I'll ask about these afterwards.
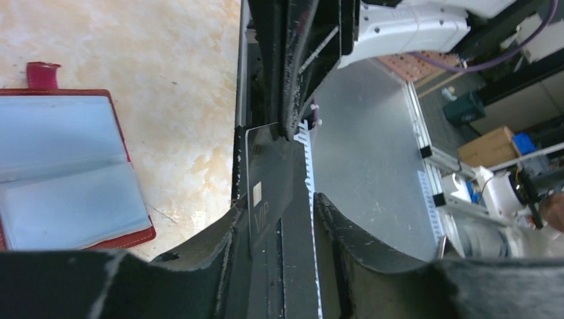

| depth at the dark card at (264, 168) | 5.4 inches |
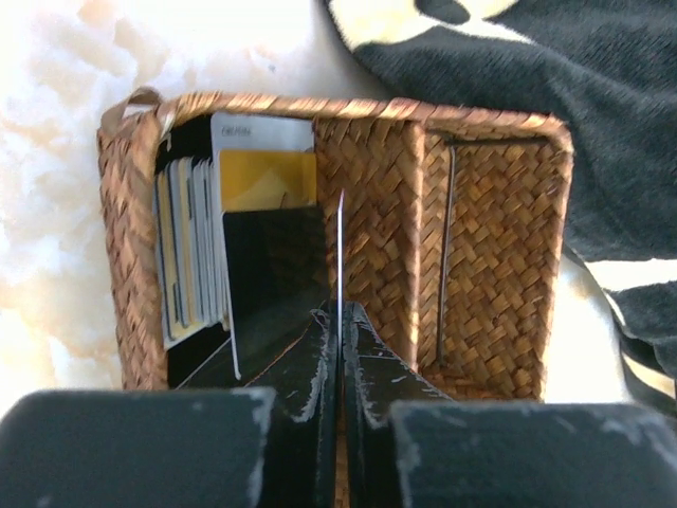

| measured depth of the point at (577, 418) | 1.3 inches |
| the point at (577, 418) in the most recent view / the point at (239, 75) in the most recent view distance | 7.9 inches |
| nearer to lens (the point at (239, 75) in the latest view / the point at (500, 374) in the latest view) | the point at (239, 75) in the latest view |
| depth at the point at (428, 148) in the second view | 10.4 inches |
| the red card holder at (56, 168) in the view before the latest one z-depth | 9.6 inches |
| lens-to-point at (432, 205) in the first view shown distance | 26.2 inches |
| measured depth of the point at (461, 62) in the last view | 7.8 inches |
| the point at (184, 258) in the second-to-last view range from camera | 2.8 inches |
